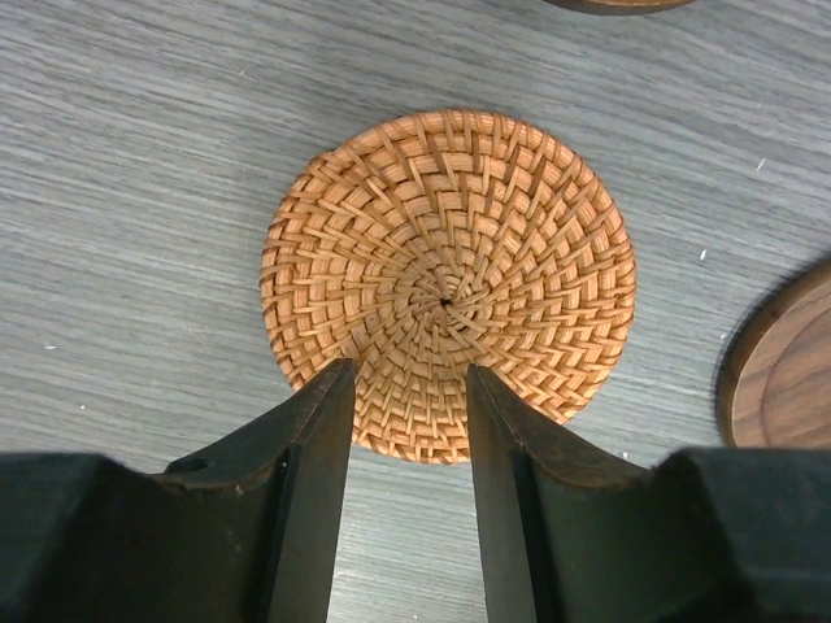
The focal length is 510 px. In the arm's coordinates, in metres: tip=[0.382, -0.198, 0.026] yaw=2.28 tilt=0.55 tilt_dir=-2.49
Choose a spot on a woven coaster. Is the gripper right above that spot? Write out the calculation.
Woven coaster: pixel (448, 240)
Going straight down, the gripper lands at: (408, 365)
Offset right in the image ≈ 0.011 m
Offset up in the image ≈ 0.038 m
Image right, in the arm's axes = (cos(yaw), sin(yaw)) = (cos(2.28), sin(2.28)) = (-0.651, 0.759)
Image up, in the arm's axes = (-sin(yaw), cos(yaw)) = (-0.759, -0.651)
Move = offset right × image right + offset up × image up = 0.011 × (-0.651, 0.759) + 0.038 × (-0.759, -0.651) = (-0.036, -0.016) m
Goal = tip + move = (0.382, -0.198) + (-0.036, -0.016) = (0.346, -0.214) m
Length of the move = √((-0.036)² + (-0.016)²) = 0.039 m
Lined up (within 0.02 m)? 0.039 ≥ 0.02, so no
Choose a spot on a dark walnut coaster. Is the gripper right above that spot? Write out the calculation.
Dark walnut coaster: pixel (774, 388)
Going straight down, the gripper lands at: (408, 365)
Offset right in the image ≈ 0.112 m
Offset up in the image ≈ -0.005 m
Image right, in the arm's axes = (cos(yaw), sin(yaw)) = (cos(2.28), sin(2.28)) = (-0.651, 0.759)
Image up, in the arm's axes = (-sin(yaw), cos(yaw)) = (-0.759, -0.651)
Move = offset right × image right + offset up × image up = 0.112 × (-0.651, 0.759) + (-0.005) × (-0.759, -0.651) = (-0.069, 0.088) m
Goal = tip + move = (0.382, -0.198) + (-0.069, 0.088) = (0.313, -0.110) m
Length of the move = √((-0.069)² + 0.088²) = 0.112 m
Lined up (within 0.02 m)? 0.112 ≥ 0.02, so no
